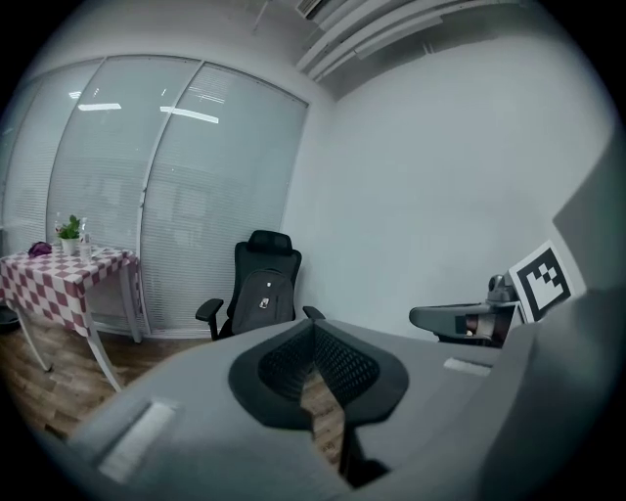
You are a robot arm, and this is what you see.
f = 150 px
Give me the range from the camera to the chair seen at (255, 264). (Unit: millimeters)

The chair seen at (255, 264) sits about 1100 mm away.

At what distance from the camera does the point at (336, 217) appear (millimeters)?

Looks like 1160 mm.

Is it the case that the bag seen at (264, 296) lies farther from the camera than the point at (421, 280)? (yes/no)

yes

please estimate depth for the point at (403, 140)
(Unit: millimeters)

Approximately 731 mm.

